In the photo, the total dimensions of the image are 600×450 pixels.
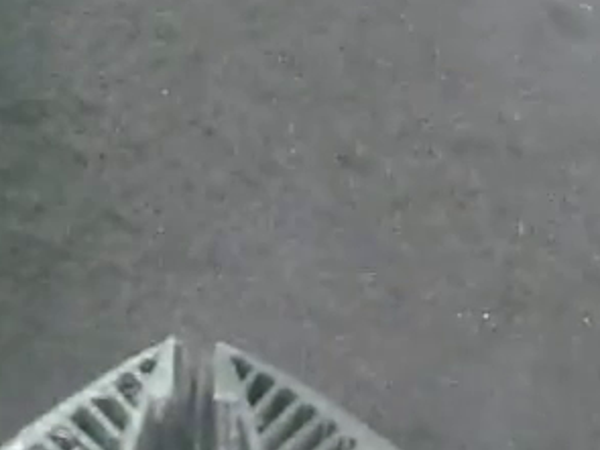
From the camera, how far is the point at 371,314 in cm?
21.2

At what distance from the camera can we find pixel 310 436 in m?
0.112

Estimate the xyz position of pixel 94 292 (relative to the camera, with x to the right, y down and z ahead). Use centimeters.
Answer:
(-4.6, 1.5, 20.4)

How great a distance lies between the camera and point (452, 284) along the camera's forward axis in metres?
0.219

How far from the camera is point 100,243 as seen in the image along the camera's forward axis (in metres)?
0.210

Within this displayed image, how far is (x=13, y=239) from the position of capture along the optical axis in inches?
8.14

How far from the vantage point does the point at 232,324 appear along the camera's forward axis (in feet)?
0.674

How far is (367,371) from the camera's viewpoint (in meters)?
0.205

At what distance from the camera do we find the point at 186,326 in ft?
0.667

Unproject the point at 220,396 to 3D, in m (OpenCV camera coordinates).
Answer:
(-0.010, 0.022, 0.120)

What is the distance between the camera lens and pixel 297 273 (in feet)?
0.702
